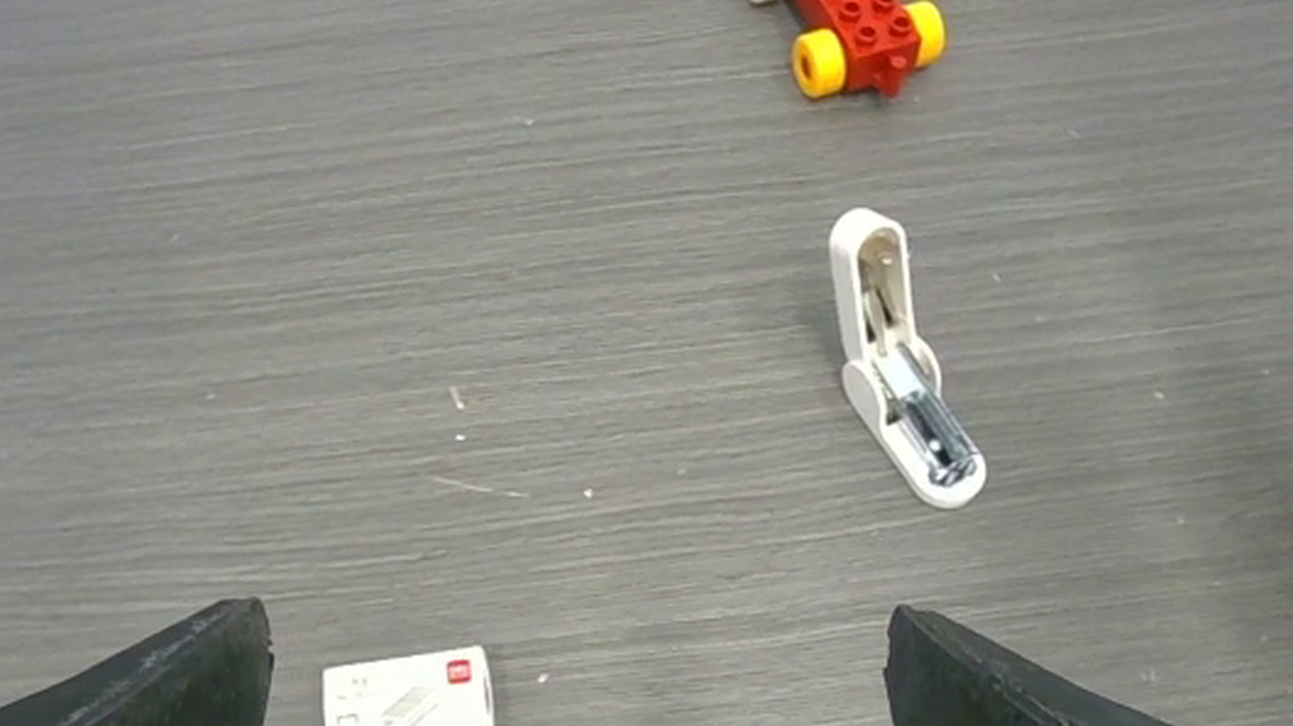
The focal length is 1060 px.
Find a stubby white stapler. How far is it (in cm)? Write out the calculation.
Location: (893, 365)
Edge pixels: (841, 216), (943, 507)
Size in pixels = √((943 − 841)² + (507 − 216)²) = 308 px
Physical size ≈ 11.1 cm
Distance from the camera = focal length × physical size ÷ size in pixels = 1060 × 11.1 ÷ 308 = 38.2 cm
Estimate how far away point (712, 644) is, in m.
0.375
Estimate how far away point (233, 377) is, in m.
0.428
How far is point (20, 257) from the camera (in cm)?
45.8
